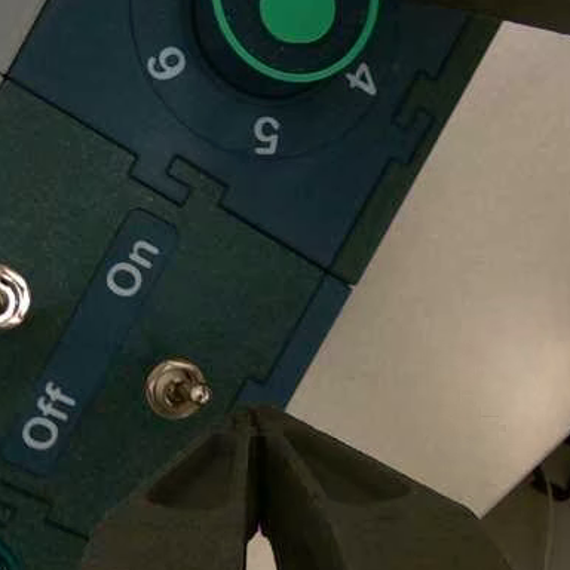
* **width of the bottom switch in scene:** 17 mm
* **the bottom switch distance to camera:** 178 mm
